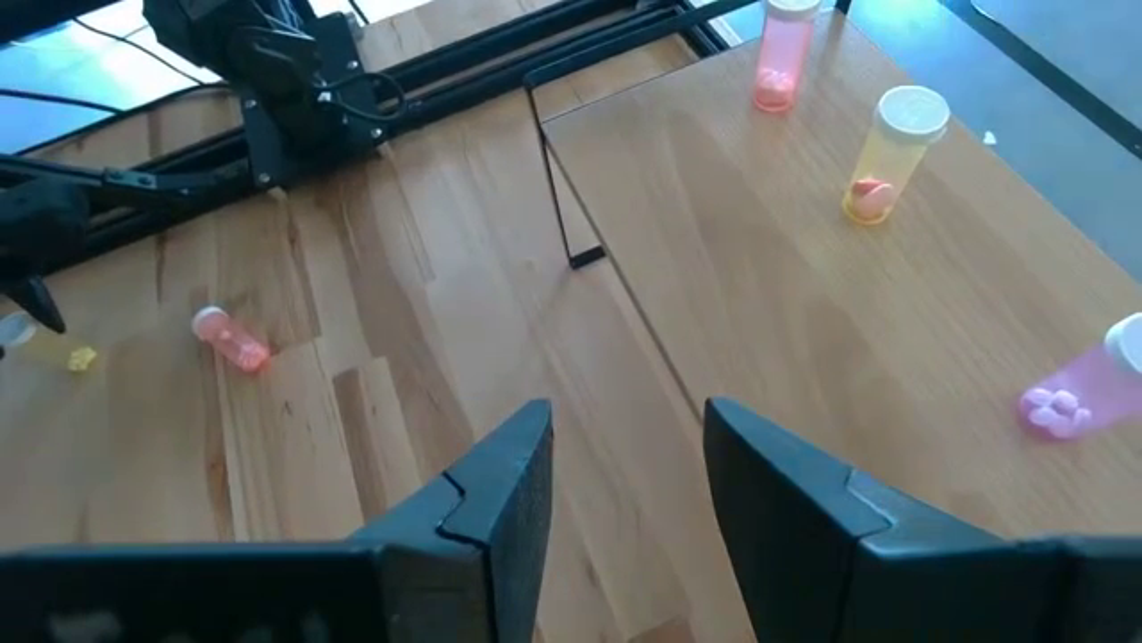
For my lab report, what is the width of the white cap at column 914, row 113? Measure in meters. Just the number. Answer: 0.026
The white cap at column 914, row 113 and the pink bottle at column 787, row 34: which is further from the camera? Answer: pink bottle
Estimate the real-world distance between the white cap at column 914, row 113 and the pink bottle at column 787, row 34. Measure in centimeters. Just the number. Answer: 8.5
